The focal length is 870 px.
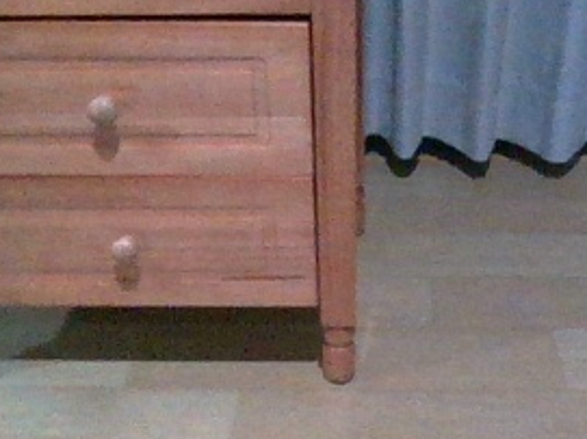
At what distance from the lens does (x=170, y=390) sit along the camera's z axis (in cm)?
97.5

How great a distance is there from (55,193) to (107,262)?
84mm

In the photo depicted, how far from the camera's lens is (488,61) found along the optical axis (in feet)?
3.868

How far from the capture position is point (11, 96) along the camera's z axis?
82.1 cm

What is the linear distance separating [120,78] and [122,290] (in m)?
0.220

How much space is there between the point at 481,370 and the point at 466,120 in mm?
422

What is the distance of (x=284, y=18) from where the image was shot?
801 millimetres

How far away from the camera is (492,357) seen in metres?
1.005

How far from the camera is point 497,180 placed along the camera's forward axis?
57.15 inches

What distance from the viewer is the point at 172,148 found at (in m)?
0.826

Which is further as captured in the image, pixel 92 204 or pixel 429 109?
pixel 429 109

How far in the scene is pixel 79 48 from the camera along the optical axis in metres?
0.797

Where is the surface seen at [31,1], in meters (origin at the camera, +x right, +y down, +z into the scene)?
(-0.220, -0.184, 0.776)

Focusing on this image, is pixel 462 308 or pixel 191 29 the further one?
pixel 462 308

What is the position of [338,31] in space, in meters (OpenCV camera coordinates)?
(0.041, -0.162, 0.763)

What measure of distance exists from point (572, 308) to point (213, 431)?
495mm

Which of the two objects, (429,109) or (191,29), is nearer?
(191,29)

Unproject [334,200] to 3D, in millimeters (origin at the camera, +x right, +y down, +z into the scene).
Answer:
(41, -18, 835)

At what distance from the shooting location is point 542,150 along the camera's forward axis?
1.272m

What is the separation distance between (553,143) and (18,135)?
76.4 cm

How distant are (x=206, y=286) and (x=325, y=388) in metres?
0.192
